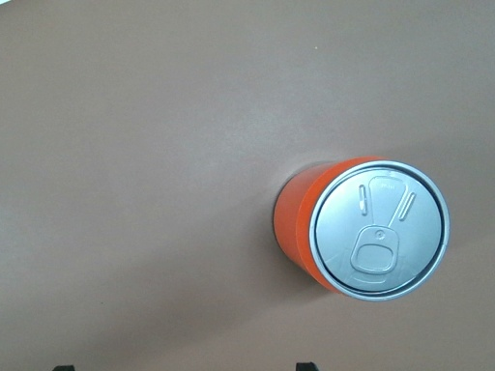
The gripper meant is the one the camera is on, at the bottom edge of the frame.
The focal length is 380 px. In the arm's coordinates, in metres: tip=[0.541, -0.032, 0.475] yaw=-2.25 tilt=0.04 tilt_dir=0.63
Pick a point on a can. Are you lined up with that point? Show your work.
Can: pixel (362, 222)
Spot straight below the gripper: (212, 238)
Gap right in the image: about 0.179 m
Gap up in the image: about 0.039 m
Image right, in the arm's axes = (cos(yaw), sin(yaw)) = (cos(-2.25), sin(-2.25)) = (-0.628, -0.778)
Image up, in the arm's axes = (-sin(yaw), cos(yaw)) = (0.778, -0.628)
Move = gap right * image right + gap up * image up = 0.179 * (-0.628, -0.778) + 0.039 * (0.778, -0.628) = (-0.082, -0.164) m
Goal = tip + move = (0.541, -0.032) + (-0.082, -0.164) = (0.459, -0.196) m
Distance to move = sqrt((-0.082)^2 + (-0.164)^2) = 0.183 m
Lined up (within 0.02 m)? 0.183 >= 0.02, so no
